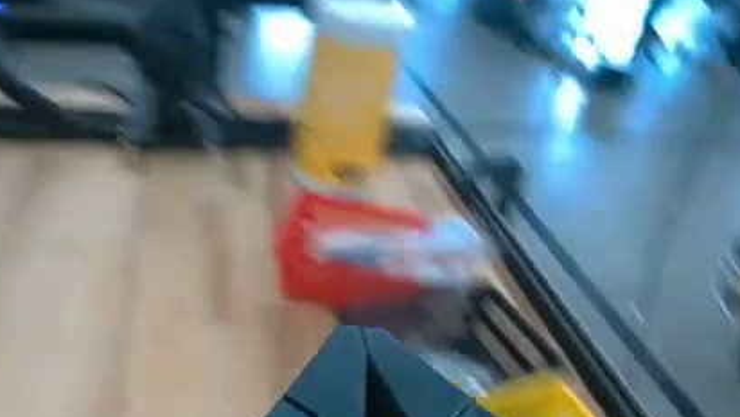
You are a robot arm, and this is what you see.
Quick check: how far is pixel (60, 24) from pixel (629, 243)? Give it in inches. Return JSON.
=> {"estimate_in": 88.4}
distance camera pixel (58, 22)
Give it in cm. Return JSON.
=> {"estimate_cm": 93.2}
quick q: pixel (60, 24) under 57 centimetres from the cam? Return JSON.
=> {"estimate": false}
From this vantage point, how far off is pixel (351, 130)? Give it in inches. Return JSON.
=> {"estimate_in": 26.3}
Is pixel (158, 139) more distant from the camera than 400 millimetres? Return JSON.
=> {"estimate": true}
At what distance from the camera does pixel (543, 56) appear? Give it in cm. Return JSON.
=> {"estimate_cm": 454.6}
